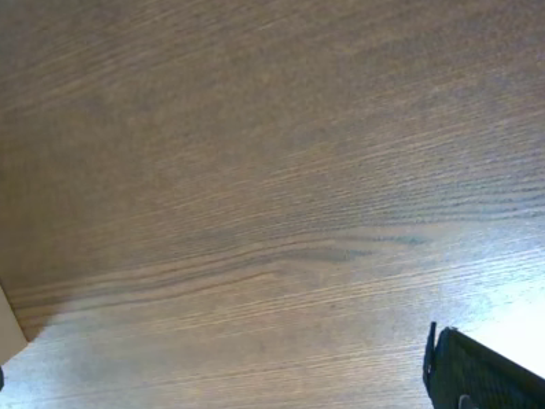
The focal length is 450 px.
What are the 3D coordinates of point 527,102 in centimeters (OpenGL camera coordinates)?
(15.7, 6.4, -29.6)

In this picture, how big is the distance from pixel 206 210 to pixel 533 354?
0.245 m

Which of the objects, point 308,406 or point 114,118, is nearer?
point 114,118

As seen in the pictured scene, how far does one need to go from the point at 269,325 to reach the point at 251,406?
7.2 centimetres

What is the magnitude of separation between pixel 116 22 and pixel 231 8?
0.282ft

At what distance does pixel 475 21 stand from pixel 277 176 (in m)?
0.157

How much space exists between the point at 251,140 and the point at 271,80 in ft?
0.144

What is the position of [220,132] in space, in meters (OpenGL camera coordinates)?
(-0.038, 0.052, -0.318)

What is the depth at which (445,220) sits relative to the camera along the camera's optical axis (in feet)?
1.036

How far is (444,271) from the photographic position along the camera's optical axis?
32.3cm

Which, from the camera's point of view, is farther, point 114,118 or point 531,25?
point 114,118

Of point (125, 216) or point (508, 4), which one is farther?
point (125, 216)

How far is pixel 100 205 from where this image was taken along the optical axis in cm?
33.9

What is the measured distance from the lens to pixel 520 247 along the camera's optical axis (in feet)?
1.033

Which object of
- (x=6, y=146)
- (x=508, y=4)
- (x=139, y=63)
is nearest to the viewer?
(x=508, y=4)

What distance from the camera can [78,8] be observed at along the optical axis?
0.309 meters

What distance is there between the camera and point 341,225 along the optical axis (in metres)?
0.323

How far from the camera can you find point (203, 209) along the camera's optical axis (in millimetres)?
331

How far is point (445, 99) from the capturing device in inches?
11.81

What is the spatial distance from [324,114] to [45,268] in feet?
0.844

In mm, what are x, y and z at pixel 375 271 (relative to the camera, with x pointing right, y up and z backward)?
(71, -47, -328)

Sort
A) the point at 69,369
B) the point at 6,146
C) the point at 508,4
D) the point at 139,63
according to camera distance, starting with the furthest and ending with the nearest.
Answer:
the point at 69,369
the point at 6,146
the point at 139,63
the point at 508,4

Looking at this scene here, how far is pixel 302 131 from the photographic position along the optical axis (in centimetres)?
31.2
